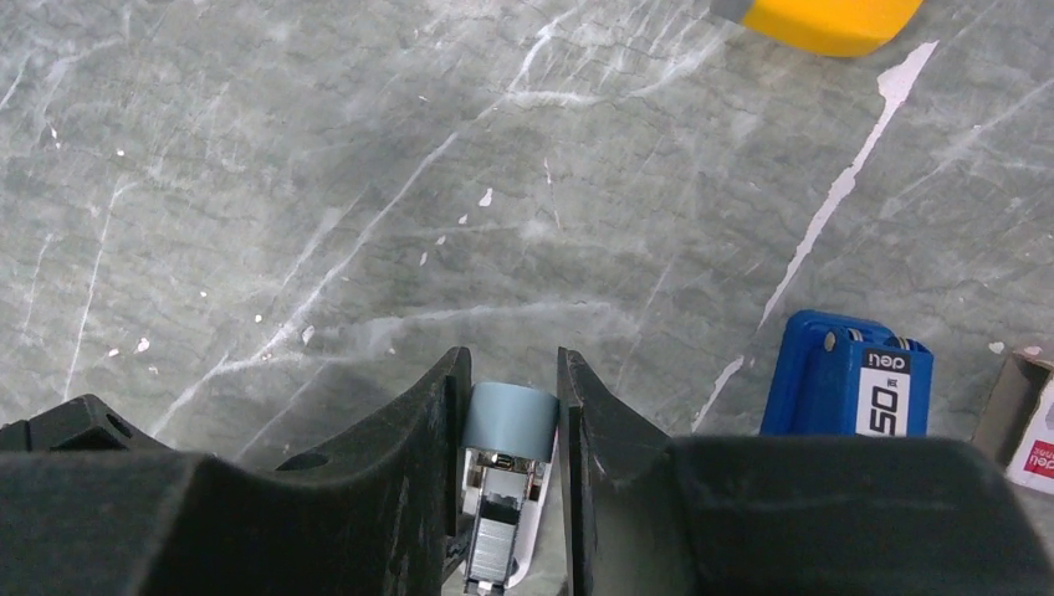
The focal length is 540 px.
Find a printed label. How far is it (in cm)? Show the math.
Position in the image: (884, 395)
Opposite edges: (859, 391), (908, 394)
Span in the image = sqrt((908 - 859)^2 + (394 - 391)^2) = 49 px
Actual span ≈ 1.3 cm
Distance = focal length * actual span / span in the image = 540 * 1.3 / 49 = 14.3 cm
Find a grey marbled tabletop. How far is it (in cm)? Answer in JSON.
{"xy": [311, 185], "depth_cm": 19.0}
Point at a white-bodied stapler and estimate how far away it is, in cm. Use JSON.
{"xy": [507, 425], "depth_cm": 13.4}
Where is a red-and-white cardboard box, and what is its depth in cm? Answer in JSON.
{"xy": [1031, 428], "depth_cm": 16.0}
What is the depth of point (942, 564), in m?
0.03
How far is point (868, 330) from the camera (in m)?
0.16
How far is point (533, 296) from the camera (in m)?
0.19
